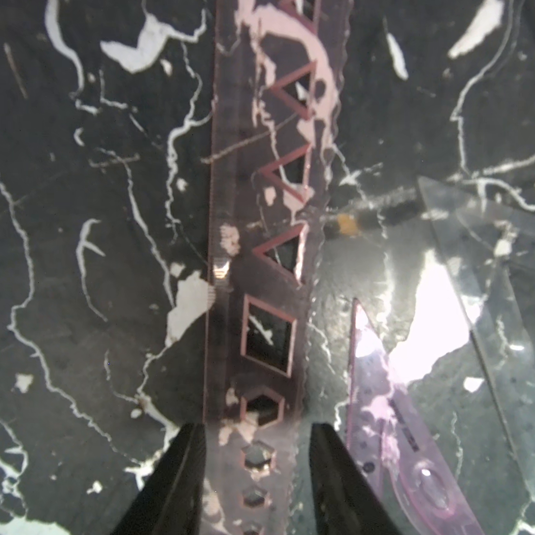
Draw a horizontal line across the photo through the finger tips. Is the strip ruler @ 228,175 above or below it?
Above.
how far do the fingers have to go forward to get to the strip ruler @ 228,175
2.1 cm.
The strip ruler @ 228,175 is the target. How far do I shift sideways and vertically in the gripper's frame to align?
0.8 cm left, then 6.8 cm up.
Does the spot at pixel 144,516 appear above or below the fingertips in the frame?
Below.
